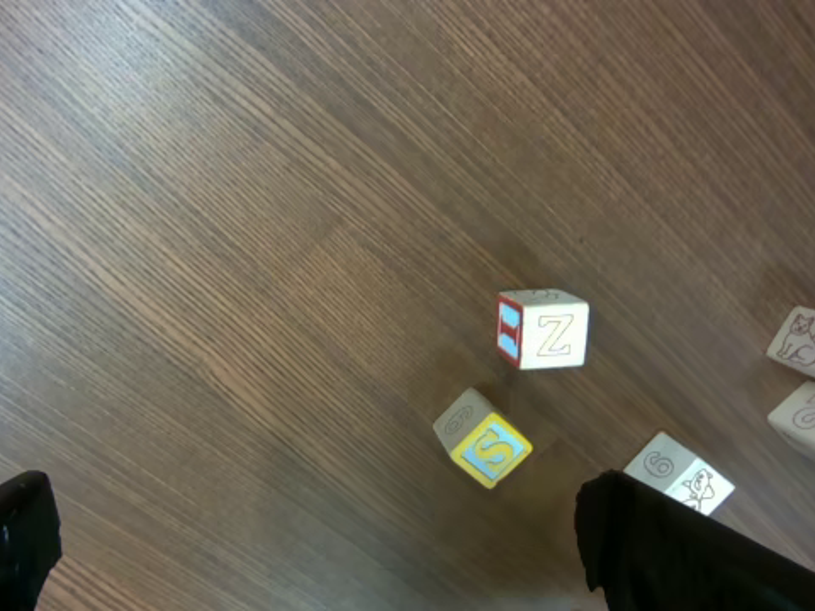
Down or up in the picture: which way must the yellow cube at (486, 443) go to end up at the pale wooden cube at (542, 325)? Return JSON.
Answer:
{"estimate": "up"}
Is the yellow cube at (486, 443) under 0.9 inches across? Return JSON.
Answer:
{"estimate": false}
